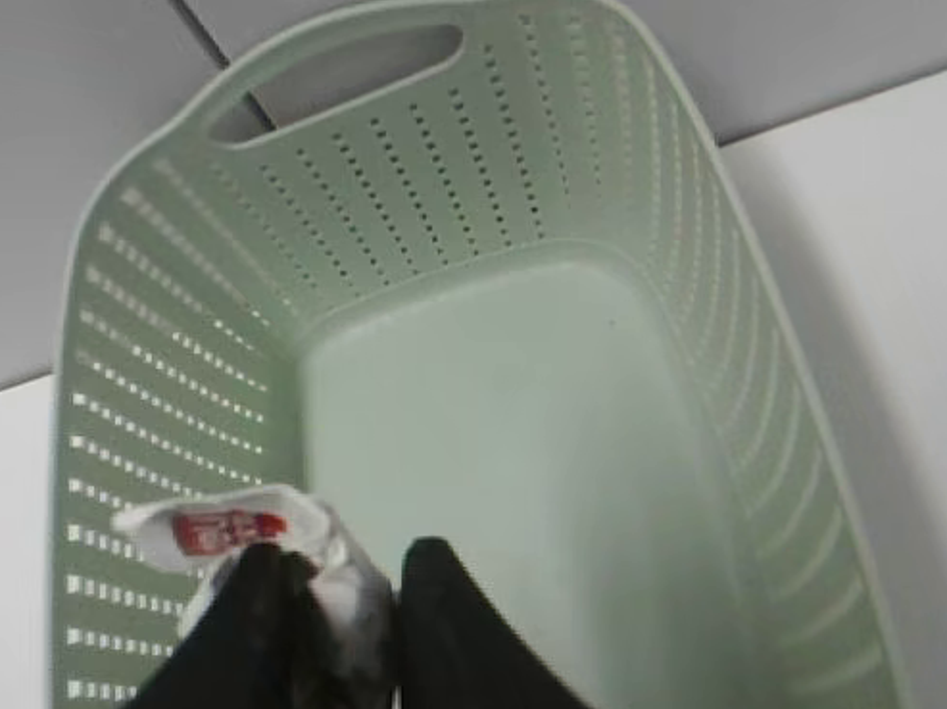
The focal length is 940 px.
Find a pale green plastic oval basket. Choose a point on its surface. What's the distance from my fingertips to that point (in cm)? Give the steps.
Where the fingertips would meet: pixel (349, 618), depth ≈ 12.1 cm
Pale green plastic oval basket: pixel (467, 306), depth ≈ 28.5 cm
Ahead = object depth - fingertip depth = 28.5 - 12.1 = 16.4 cm
Right of the fingertips ≈ 3.4 cm
Down from the fingertips ≈ -6.0 cm
Total distance = √(ahead² + right² + down²) = √(16.4² + 3.4² + (-6.0)²) = 17.8 cm
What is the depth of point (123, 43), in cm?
21.5
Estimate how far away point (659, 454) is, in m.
0.245
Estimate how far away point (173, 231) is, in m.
0.252
